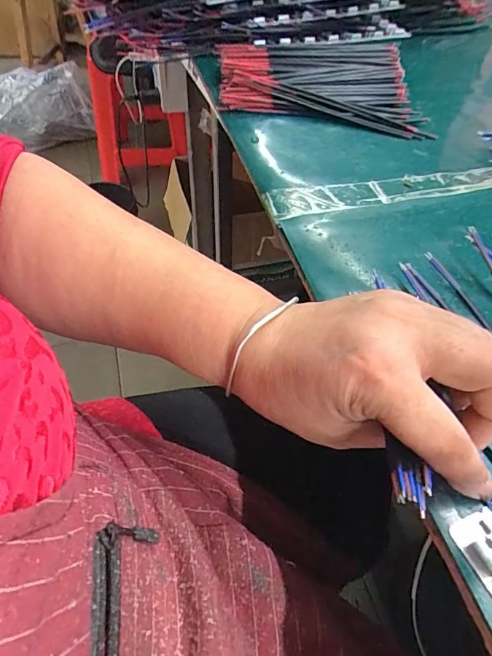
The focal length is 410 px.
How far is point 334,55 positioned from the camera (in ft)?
1.527

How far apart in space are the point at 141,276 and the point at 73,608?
155 millimetres

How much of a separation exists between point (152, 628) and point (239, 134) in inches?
15.56

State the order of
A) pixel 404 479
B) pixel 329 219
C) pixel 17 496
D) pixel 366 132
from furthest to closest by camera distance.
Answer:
pixel 366 132, pixel 329 219, pixel 404 479, pixel 17 496

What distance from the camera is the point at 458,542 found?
0.607ft

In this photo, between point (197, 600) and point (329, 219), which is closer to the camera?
point (197, 600)

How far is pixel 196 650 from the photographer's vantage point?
0.667 feet

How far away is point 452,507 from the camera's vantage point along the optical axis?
0.636 feet

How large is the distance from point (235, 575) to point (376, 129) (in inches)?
16.19

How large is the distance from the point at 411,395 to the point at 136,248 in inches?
6.63

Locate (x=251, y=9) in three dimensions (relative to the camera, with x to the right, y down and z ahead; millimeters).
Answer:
(6, -383, 495)

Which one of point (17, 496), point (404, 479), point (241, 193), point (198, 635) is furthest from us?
point (241, 193)

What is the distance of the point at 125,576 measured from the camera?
191 mm

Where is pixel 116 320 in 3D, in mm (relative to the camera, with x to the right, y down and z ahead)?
(-74, -4, 239)

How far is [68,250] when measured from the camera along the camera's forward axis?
0.239 m

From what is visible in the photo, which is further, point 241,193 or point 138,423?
point 241,193

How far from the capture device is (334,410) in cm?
18.4

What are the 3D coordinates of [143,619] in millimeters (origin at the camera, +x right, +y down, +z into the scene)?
(-47, 133, 190)

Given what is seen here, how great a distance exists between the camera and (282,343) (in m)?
0.205

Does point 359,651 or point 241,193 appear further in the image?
point 241,193

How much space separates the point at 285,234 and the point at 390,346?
0.159 m

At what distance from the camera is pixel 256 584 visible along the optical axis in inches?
10.13

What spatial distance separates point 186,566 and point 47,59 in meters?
2.455
